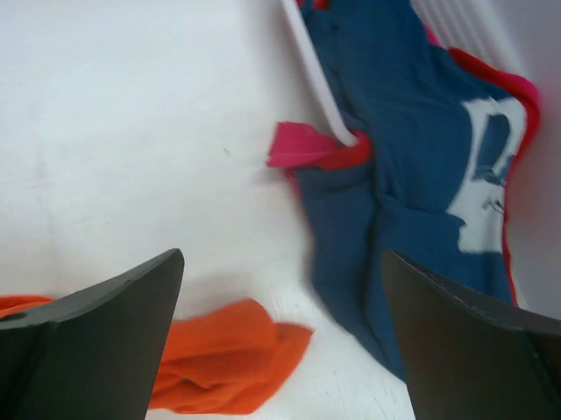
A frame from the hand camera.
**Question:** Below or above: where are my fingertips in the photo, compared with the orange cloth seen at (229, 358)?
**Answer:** above

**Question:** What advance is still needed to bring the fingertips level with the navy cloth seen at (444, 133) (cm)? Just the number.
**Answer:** 19.2

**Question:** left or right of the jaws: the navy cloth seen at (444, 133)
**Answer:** right

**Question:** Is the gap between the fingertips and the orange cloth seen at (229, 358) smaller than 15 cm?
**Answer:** nope

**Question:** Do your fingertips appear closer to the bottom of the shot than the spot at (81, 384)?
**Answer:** nope

